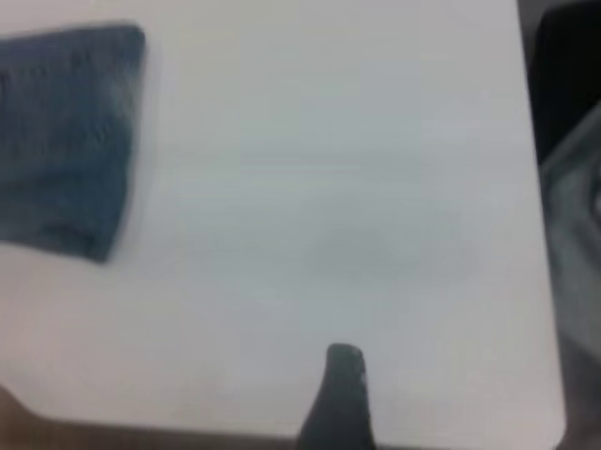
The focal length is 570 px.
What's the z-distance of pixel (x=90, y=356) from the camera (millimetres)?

about 453 mm

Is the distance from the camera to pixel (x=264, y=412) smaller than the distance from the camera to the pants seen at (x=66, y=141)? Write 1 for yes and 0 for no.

1

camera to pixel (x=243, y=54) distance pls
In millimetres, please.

about 584 mm

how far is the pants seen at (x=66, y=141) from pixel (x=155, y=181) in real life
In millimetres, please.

about 96 mm

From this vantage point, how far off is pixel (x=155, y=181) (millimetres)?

about 520 mm

